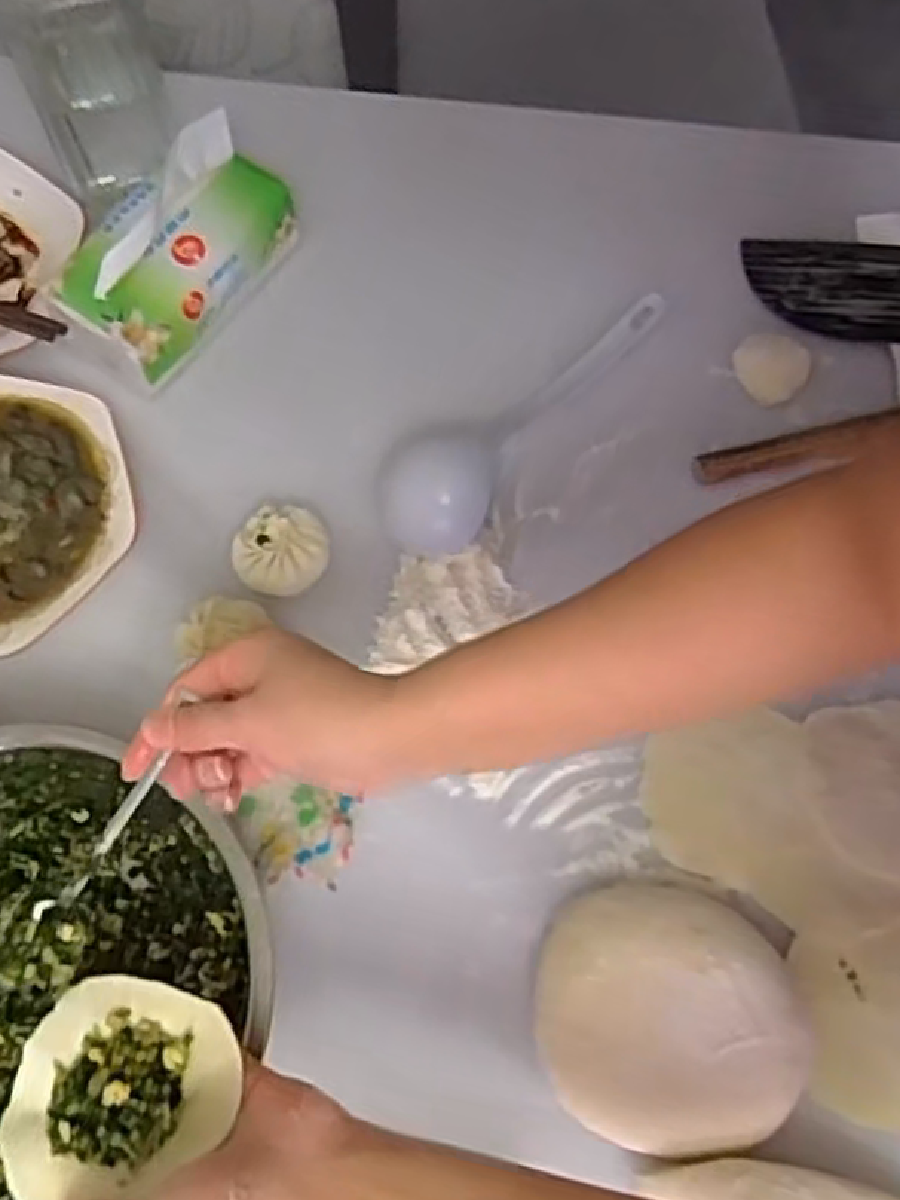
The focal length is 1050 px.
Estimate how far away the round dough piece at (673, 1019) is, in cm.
56.8
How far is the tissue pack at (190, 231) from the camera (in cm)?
74.1
